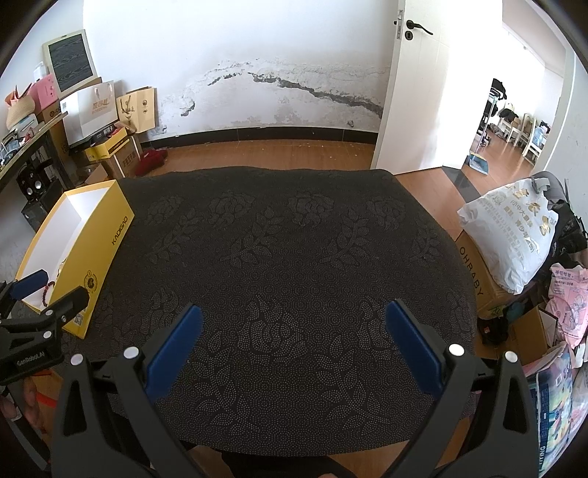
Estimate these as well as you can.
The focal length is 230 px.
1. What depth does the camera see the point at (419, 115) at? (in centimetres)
100.4 centimetres
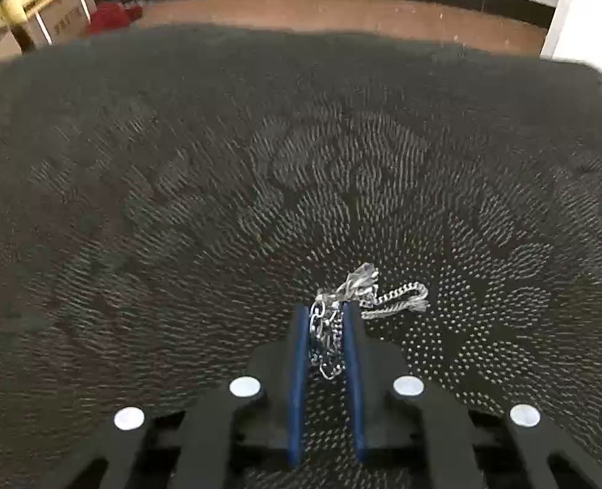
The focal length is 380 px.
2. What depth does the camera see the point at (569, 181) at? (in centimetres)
16.6 centimetres
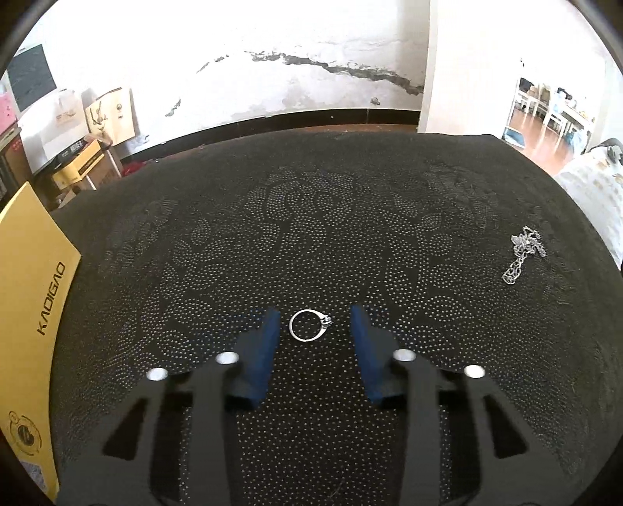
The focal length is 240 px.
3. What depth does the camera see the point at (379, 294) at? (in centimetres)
13.5 centimetres
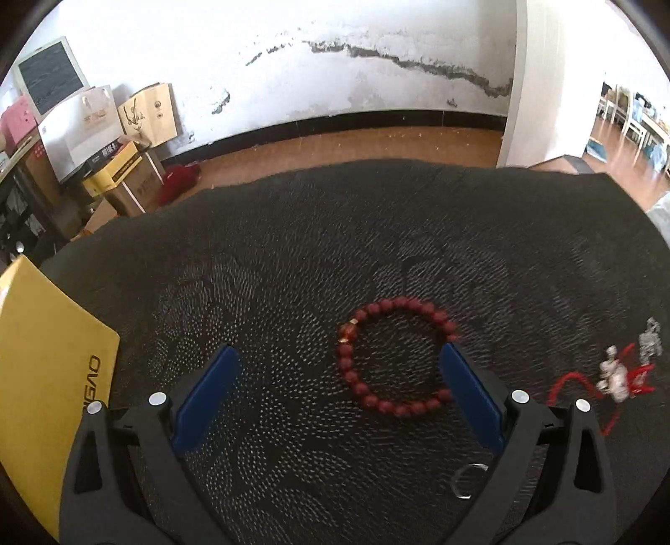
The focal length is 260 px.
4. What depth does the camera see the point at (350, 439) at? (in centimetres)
10.3 centimetres
